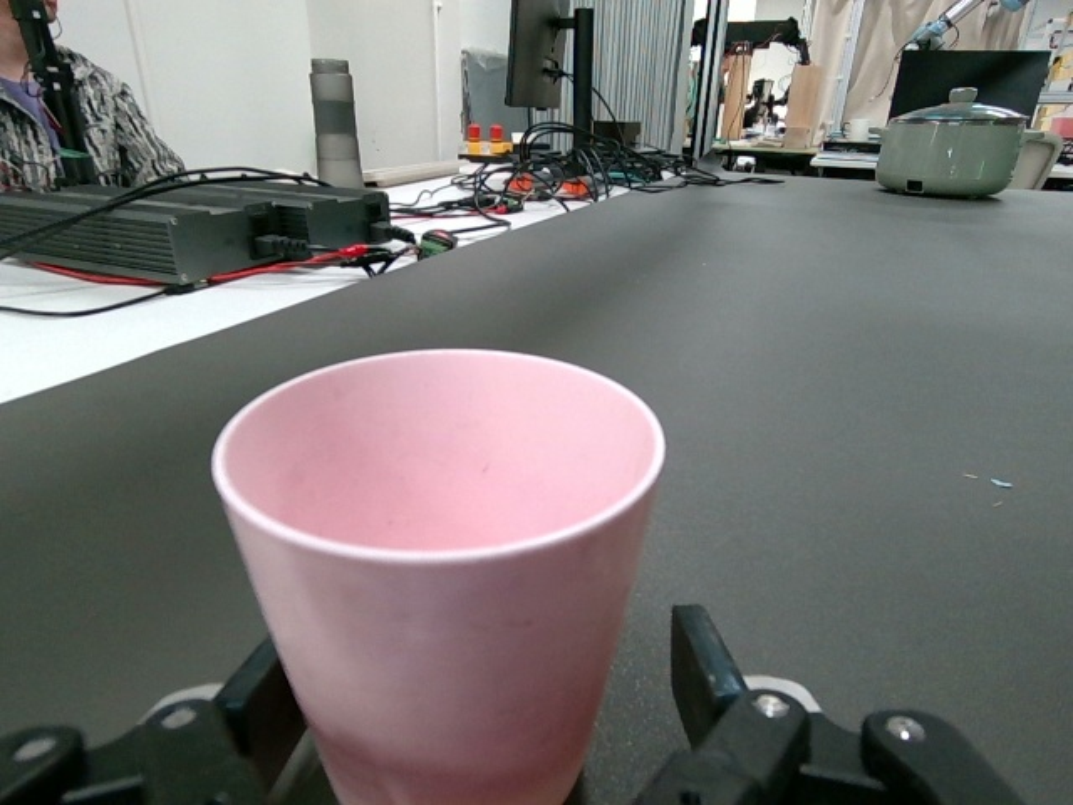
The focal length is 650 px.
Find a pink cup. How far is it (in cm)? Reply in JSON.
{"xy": [438, 510], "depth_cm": 15.2}
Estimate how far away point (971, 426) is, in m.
0.312
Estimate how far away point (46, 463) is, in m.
0.260
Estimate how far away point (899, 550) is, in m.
0.219
